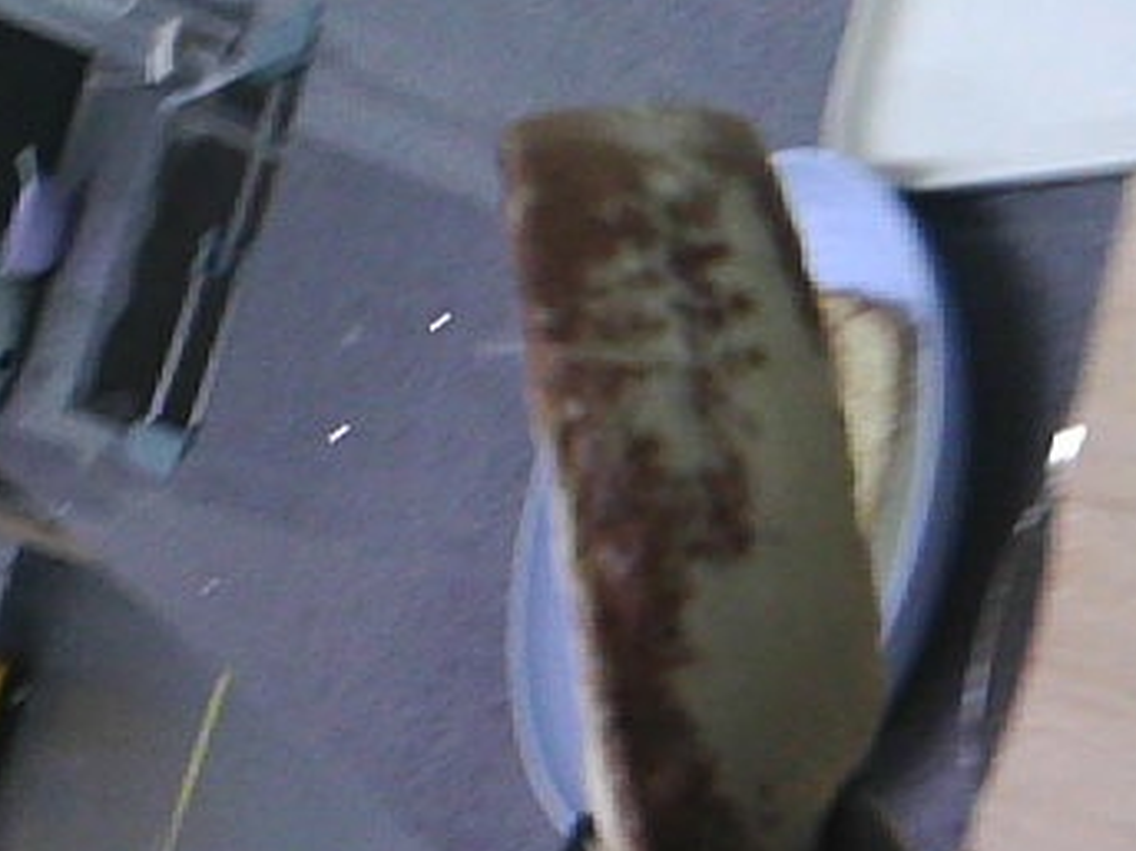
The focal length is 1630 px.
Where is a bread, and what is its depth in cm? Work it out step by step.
Pixel: (680, 355)
Endpoints: (568, 570), (857, 528)
Apparent size = sqrt((857 - 568)^2 + (570 - 528)^2) = 292 px
Real size ≈ 1.8 cm
Depth = focal length * real size / apparent size = 1630 * 1.8 / 292 = 10.0 cm
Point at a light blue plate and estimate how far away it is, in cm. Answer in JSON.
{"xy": [862, 246], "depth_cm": 46.3}
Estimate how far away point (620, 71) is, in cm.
71.2
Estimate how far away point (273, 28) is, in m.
1.31
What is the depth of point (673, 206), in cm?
10.2
